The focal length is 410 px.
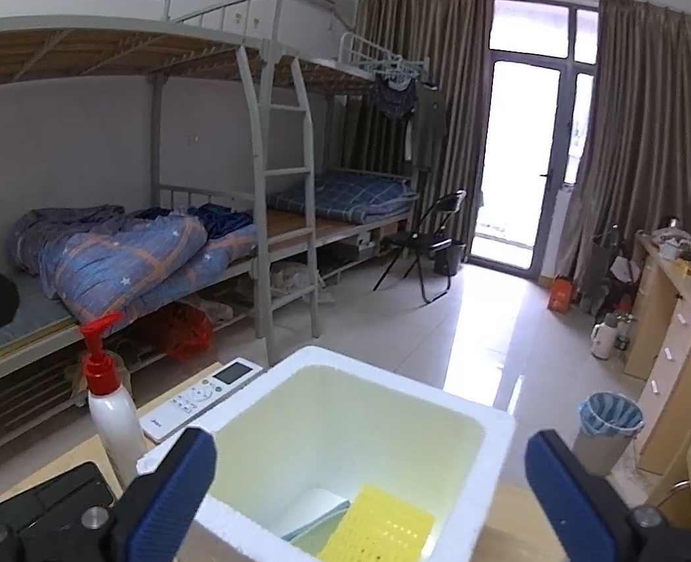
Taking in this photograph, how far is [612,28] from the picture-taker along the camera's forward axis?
2.303 meters

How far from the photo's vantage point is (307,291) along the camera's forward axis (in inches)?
82.53

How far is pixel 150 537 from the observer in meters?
0.064

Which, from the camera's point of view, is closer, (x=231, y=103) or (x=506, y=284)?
(x=231, y=103)

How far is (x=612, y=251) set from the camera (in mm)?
2487

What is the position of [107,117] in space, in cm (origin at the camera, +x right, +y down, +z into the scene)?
(-140.0, -98.7, 193.8)

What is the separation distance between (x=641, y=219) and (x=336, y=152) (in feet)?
9.636

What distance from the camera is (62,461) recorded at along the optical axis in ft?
1.122

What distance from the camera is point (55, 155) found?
5.635 ft

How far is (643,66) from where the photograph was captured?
2.262m

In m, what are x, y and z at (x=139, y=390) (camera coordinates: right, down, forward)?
(-0.911, 0.458, 1.564)

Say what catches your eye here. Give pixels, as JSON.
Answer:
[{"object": "yellow foam net", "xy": [379, 537]}, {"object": "remote control", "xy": [204, 398]}, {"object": "pale flat packet", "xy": [313, 520]}]

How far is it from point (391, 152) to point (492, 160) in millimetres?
943

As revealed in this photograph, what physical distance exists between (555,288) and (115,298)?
285.0 cm

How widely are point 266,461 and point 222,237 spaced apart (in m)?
1.605

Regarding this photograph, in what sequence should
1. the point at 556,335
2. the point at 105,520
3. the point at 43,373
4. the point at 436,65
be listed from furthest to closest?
1. the point at 436,65
2. the point at 556,335
3. the point at 43,373
4. the point at 105,520

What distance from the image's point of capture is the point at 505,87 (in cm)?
314.4
